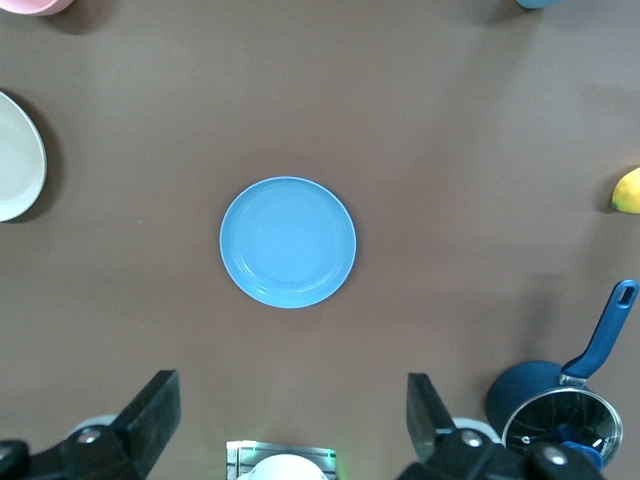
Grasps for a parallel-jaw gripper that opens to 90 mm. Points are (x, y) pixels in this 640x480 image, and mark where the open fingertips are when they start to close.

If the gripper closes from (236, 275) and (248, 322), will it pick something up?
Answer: No

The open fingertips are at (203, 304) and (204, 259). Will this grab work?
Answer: No

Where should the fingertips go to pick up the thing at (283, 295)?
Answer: [[269, 314], [274, 268]]

